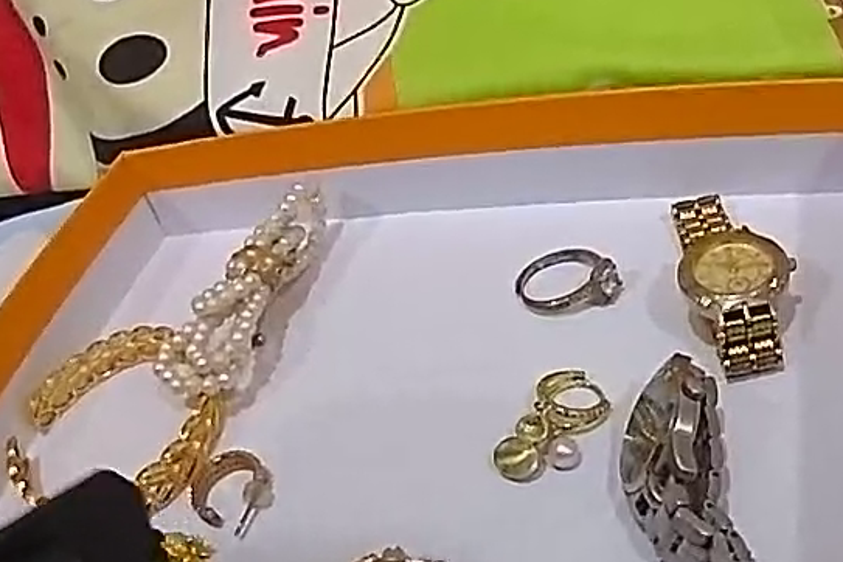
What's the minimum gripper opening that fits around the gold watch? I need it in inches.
0.8
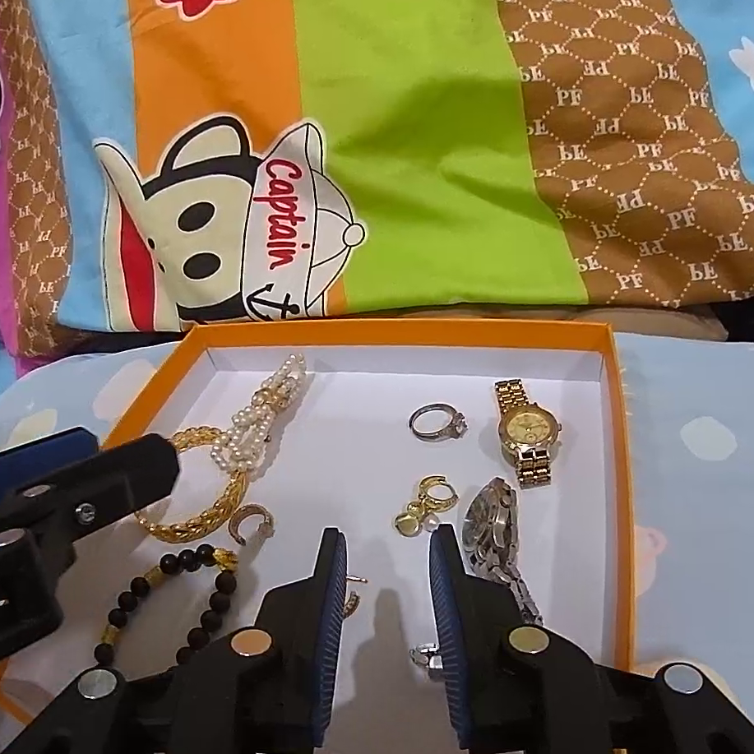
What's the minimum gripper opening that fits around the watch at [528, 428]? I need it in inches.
0.9
